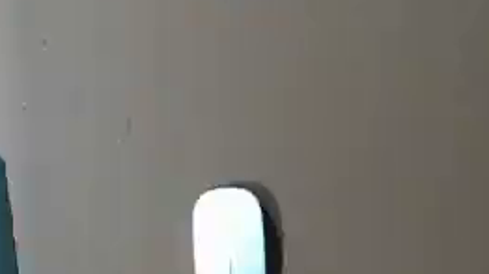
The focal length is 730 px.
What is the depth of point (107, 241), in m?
0.612
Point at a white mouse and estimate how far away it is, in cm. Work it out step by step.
Location: (228, 215)
Opposite edges: (194, 255), (265, 251)
Size in pixels = √((265 − 194)² + (255 − 251)²) = 71 px
Physical size ≈ 5.8 cm
Depth = focal length × physical size / size in pixels = 730 × 5.8 / 71 = 59.6 cm
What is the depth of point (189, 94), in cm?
58.7
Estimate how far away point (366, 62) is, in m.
0.580
